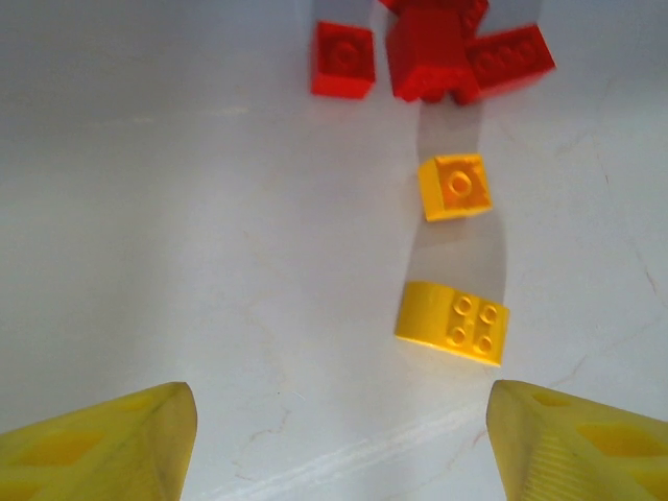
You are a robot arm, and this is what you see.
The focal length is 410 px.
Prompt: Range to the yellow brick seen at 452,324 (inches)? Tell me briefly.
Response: It's roughly 8.2 inches from the lens.

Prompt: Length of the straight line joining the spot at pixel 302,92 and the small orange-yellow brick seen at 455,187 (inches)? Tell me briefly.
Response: Somewhere around 3.9 inches.

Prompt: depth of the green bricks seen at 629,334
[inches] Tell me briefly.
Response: I don't see any green bricks in this image.

